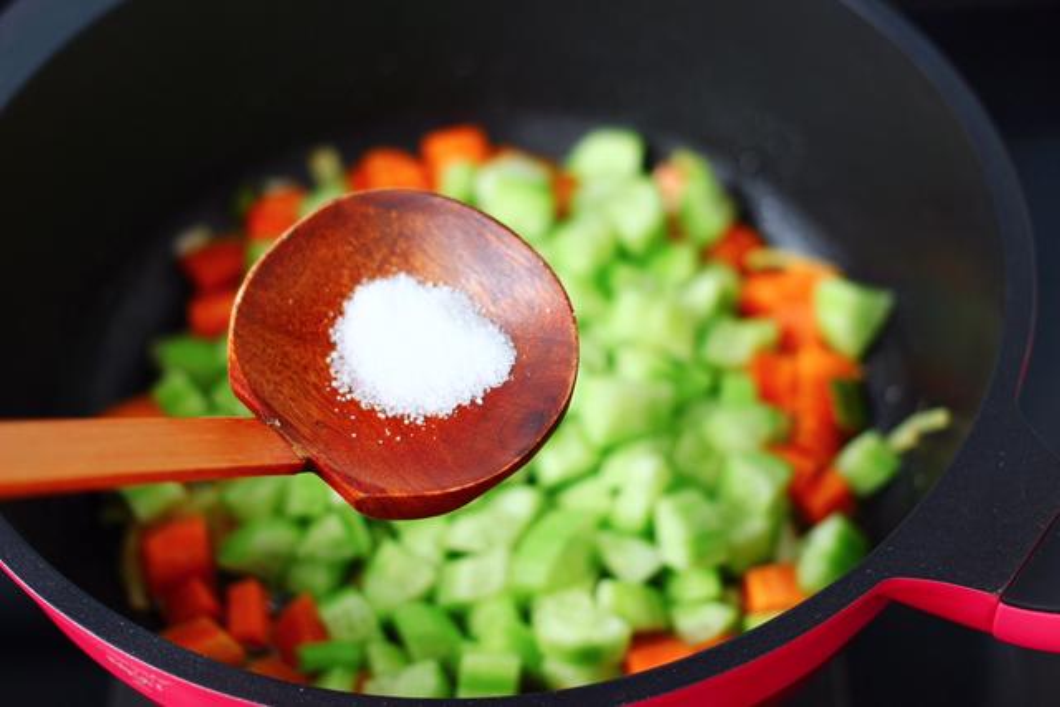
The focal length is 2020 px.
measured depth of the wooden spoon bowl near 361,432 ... 14 inches
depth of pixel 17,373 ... 16 inches
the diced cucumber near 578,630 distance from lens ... 15 inches
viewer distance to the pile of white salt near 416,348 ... 14 inches
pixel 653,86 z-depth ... 18 inches
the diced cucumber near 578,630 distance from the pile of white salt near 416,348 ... 3 inches
